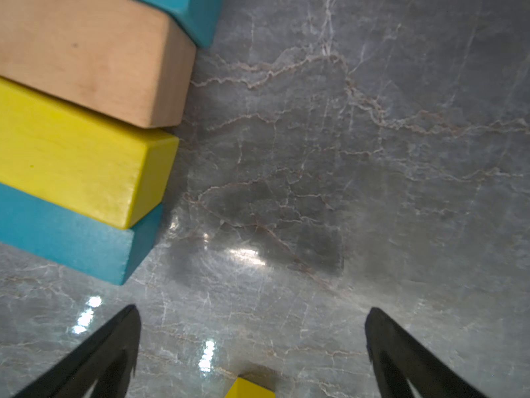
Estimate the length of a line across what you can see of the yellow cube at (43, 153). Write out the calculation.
True size ≈ 3.1 cm
Edge pixels: (30, 194), (62, 99)
Apparent size = √((62 − 30)² + (194 − 99)²) = 100 px
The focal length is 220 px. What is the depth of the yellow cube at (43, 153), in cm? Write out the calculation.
Depth = focal length × true size / apparent size = 220 × 3.1 / 100 = 6.8 cm
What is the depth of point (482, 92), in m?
0.09
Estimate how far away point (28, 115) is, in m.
0.07
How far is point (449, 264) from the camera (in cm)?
11.1
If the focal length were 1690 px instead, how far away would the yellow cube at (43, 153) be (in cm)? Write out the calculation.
Depth = focal length × true size / apparent size = 1690 × 3.1 / 100 = 52.4 cm
